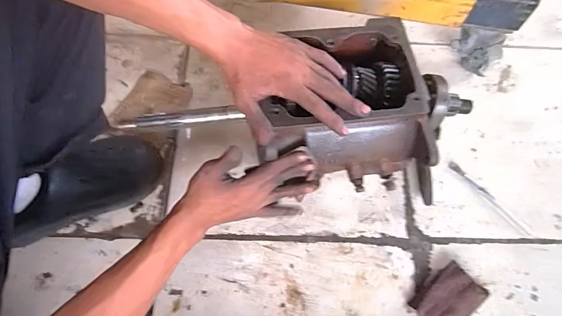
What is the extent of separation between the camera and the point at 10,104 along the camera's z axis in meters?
0.380

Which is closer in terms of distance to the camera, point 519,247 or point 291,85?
point 291,85

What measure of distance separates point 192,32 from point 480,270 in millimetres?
537

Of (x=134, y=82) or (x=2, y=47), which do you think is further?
(x=134, y=82)

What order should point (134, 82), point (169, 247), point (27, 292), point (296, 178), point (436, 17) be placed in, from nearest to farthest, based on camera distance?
point (169, 247) → point (296, 178) → point (27, 292) → point (436, 17) → point (134, 82)

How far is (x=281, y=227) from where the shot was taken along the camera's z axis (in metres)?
0.585

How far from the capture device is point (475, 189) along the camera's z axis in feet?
2.036

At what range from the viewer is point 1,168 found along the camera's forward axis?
39.1cm

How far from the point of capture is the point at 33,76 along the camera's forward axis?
38.2cm

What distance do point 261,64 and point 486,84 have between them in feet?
1.677

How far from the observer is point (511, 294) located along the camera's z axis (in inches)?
21.51

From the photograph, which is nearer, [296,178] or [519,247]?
[296,178]

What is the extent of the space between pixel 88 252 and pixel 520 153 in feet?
2.473

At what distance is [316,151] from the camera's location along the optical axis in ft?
1.473

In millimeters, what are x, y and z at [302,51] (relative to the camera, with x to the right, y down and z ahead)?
(25, -122, 434)

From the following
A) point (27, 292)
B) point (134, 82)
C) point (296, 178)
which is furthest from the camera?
point (134, 82)

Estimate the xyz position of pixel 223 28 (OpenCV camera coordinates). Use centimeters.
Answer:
(-6.0, -13.5, 39.4)

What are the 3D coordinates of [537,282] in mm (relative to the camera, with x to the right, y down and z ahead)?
(400, 194, 555)

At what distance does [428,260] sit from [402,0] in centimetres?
42.0

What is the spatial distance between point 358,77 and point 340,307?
0.333 metres

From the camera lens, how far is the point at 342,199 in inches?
24.00

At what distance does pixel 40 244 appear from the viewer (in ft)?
1.842

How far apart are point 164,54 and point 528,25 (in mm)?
738
